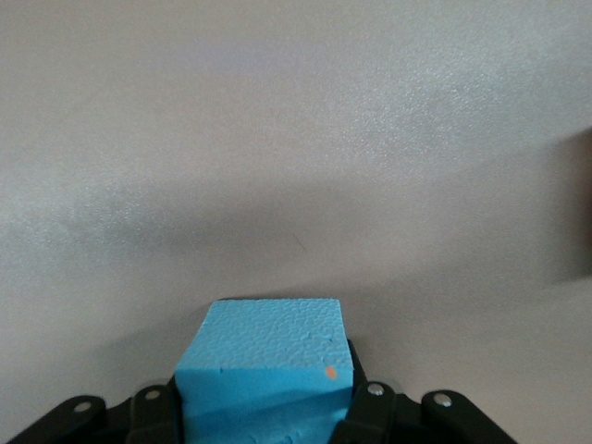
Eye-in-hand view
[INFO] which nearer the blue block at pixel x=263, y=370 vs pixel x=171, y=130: blue block at pixel x=263, y=370
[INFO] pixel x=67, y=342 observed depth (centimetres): 17.5
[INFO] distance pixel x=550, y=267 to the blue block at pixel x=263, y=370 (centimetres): 14.1
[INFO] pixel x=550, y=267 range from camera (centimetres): 16.5
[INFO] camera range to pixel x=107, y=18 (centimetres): 15.4
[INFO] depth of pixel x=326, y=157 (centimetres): 16.0
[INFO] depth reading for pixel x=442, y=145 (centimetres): 15.8
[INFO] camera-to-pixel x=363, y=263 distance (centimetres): 16.6
